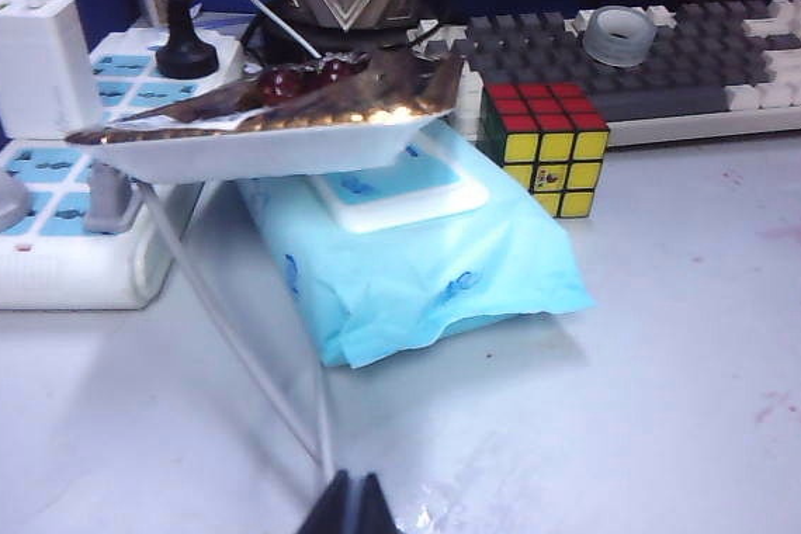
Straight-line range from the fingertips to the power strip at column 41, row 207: 26.7 centimeters.
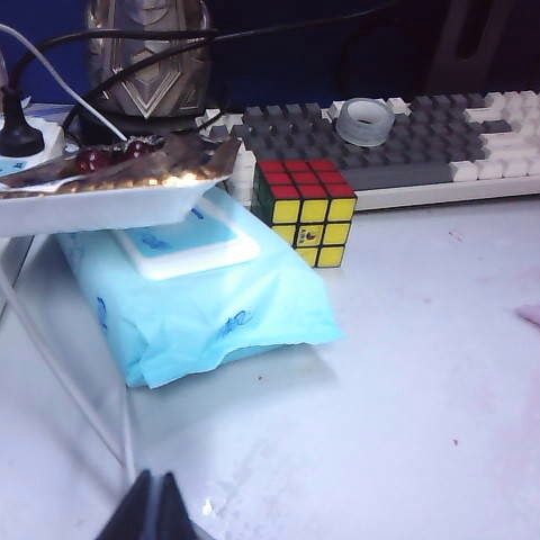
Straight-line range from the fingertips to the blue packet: 15.7 centimeters.
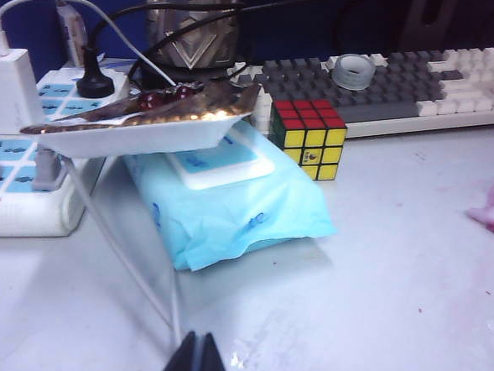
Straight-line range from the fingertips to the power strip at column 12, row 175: 26.5 centimeters.
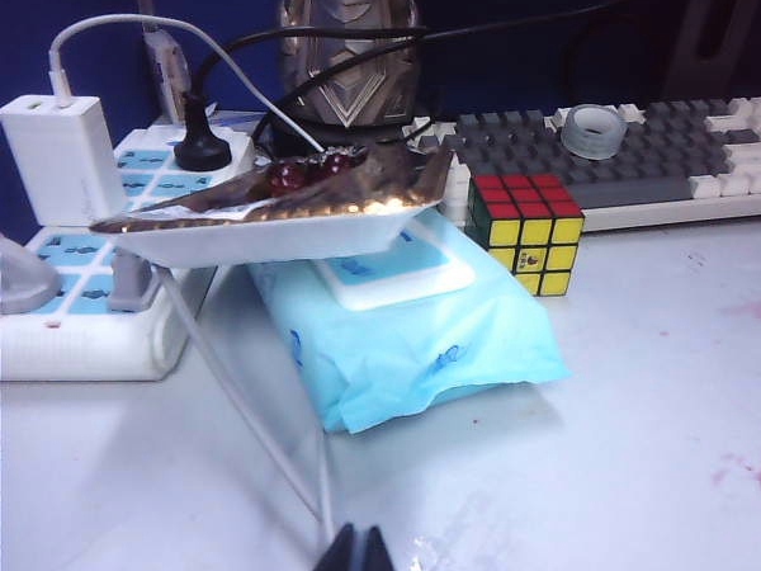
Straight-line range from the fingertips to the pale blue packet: 15.7 centimeters.
